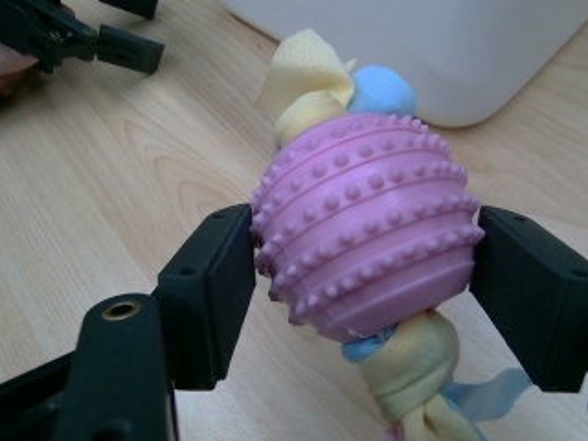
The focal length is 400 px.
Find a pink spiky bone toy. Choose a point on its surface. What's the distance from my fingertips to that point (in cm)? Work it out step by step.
Where the fingertips would meet: at (363, 243), depth ≈ 11.2 cm
Pink spiky bone toy: at (366, 234), depth ≈ 8.0 cm
Forward = object depth - fingertip depth = 8.0 - 11.2 = -3.2 cm
Right of the fingertips ≈ -0.2 cm
Down from the fingertips ≈ -0.4 cm
Straight-line distance = √(forward² + right² + down²) = √((-3.2)² + (-0.2)² + (-0.4)²) = 3.2 cm
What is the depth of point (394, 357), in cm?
8.4
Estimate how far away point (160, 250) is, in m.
0.22
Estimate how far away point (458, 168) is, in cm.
9.2
